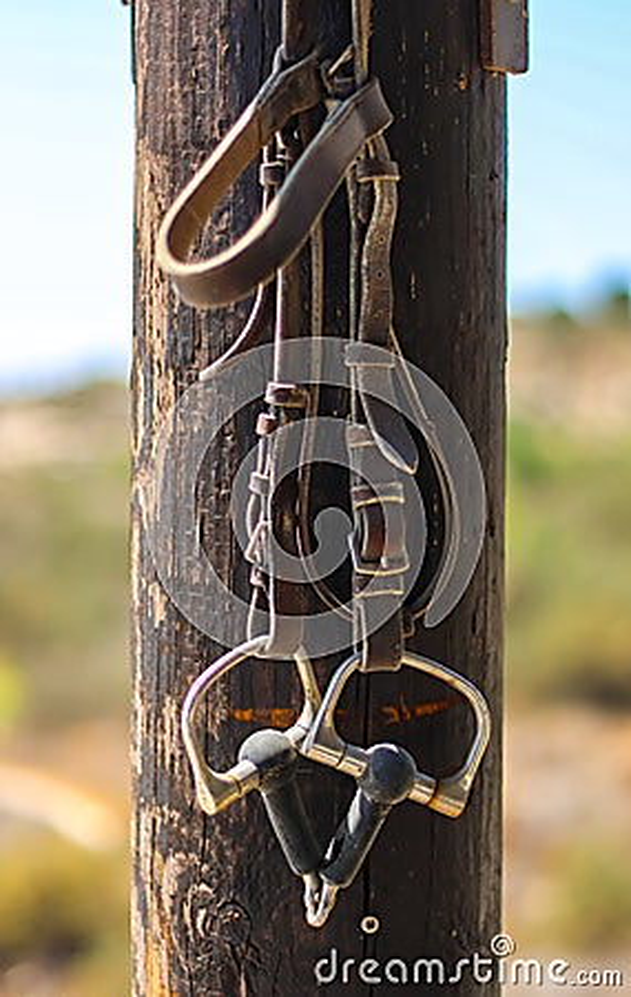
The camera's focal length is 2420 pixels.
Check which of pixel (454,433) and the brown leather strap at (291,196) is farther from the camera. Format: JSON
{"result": "pixel (454,433)"}
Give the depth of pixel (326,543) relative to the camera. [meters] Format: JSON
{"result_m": 1.22}
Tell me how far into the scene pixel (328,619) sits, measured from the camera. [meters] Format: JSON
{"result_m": 1.22}
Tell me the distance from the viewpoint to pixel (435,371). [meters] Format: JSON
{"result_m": 1.26}
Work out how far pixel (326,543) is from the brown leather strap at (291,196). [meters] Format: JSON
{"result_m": 0.22}
